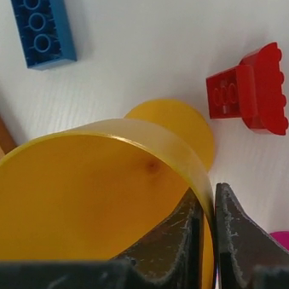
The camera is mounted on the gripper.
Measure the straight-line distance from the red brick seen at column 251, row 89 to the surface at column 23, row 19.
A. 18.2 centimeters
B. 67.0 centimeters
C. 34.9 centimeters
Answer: A. 18.2 centimeters
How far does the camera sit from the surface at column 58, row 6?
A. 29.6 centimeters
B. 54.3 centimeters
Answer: A. 29.6 centimeters
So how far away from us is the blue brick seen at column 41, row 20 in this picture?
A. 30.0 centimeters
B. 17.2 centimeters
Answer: A. 30.0 centimeters
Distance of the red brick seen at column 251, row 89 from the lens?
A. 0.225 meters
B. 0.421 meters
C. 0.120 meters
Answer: A. 0.225 meters
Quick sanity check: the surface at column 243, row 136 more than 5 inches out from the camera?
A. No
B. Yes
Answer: B. Yes
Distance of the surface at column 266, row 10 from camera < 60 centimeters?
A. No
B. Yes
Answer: B. Yes
